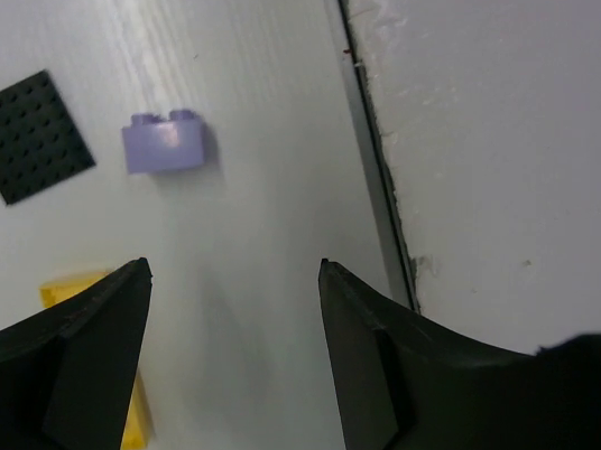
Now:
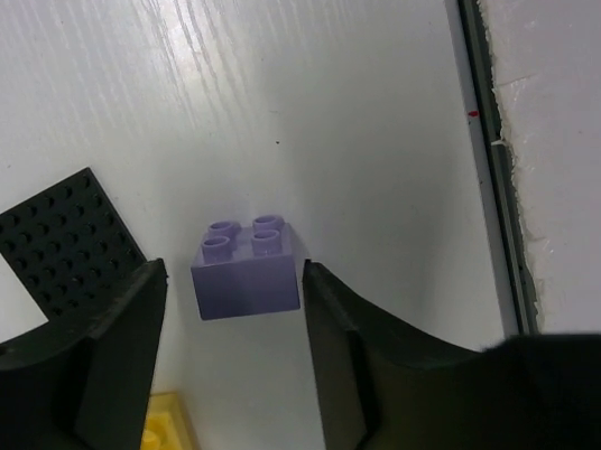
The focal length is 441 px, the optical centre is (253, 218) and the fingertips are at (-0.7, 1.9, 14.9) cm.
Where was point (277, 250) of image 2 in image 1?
[189, 117]
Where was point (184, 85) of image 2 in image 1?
[126, 9]
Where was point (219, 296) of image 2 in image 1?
[143, 152]
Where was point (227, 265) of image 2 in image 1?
[150, 127]
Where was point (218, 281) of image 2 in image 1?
[143, 139]
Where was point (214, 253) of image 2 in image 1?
[141, 120]
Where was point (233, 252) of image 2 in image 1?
[156, 122]
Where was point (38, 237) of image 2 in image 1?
[1, 128]
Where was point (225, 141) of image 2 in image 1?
[155, 53]
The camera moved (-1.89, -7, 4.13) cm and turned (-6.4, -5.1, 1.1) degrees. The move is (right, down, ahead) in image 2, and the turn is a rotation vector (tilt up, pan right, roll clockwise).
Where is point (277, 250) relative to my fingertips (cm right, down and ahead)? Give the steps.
In image 1: (189, 117)
Lens distortion: small
With the camera's turn undone = (189, 117) rotated by (6.4, 5.1, -1.1) degrees = (225, 66)
Shift in y = 66 - 250 = -184 px
Pixels from centre = 66 - 218 = -152 px
Depth = (focal length * move down - pixels from centre * move ahead) / shift = (441 * (-7) - (-152) * 4.13) / (-184) = (-3087 - (-627.76)) / (-184) = -2459.24 / (-184) = 13.4 cm
Right of the camera = (x - centre x) * depth / focal length = (277 - 253) * 13.4 / 441 = 0.7 cm
Down from the camera = (y - centre y) * depth / focal length = (250 - 218) * 13.4 / 441 = 1.0 cm
Offset = (right, down, depth) - fingertips = (0.7, 1.0, 13.4) - (-0.7, 1.9, 14.9) = (1.4, -0.9, -1.5) cm
Would closing now pinch that exact spot? maybe
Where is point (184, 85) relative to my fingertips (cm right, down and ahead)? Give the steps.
In image 1: (126, 9)
Lens distortion: small
With the camera's turn undone = (126, 9) rotated by (6.4, 5.1, -1.1) degrees = (157, -47)
Shift in y = -47 - 85 = -132 px
Pixels from centre = -47 - 218 = -265 px
Depth = (focal length * move down - pixels from centre * move ahead) / shift = (441 * (-7) - (-265) * 4.13) / (-132) = (-3087 - (-1094.45)) / (-132) = -1992.55 / (-132) = 15.1 cm
Right of the camera = (x - centre x) * depth / focal length = (184 - 253) * 15.1 / 441 = -2.4 cm
Down from the camera = (y - centre y) * depth / focal length = (85 - 218) * 15.1 / 441 = -4.6 cm
Offset = (right, down, depth) - fingertips = (-2.4, -4.6, 15.1) - (-0.7, 1.9, 14.9) = (-1.7, -6.5, 0.2) cm
Would closing now pinch that exact spot? no
